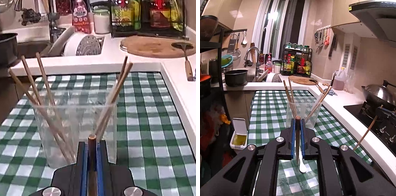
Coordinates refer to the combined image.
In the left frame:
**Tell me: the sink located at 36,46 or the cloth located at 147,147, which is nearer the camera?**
the cloth

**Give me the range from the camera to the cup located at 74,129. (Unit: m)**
0.398 metres

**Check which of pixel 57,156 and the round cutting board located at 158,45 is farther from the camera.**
the round cutting board located at 158,45

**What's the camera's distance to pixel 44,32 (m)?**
1.365 metres

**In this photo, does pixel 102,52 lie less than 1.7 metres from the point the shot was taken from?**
yes

